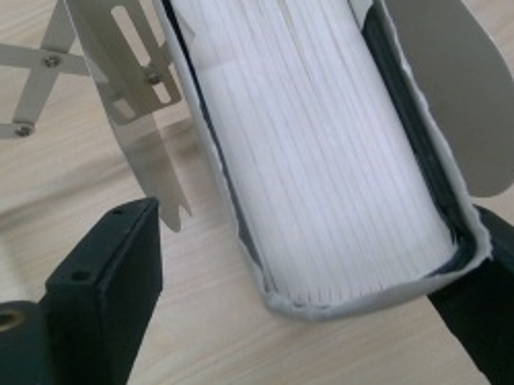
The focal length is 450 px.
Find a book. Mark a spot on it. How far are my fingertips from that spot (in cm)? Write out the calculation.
Where the fingertips would meet: at (287, 229), depth: about 11.4 cm
Book: at (356, 235), depth: about 7.8 cm
Ahead = object depth - fingertip depth = 7.8 - 11.4 = -3.6 cm
Right of the fingertips: about 0.9 cm
Down from the fingertips: about -0.1 cm
Straight-line distance = sqrt(ahead^2 + right^2 + down^2) = sqrt((-3.6)^2 + 0.9^2 + (-0.1)^2) = 3.7 cm
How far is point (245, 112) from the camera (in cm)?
8.5
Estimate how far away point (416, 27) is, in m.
0.154
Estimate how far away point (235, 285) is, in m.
0.280
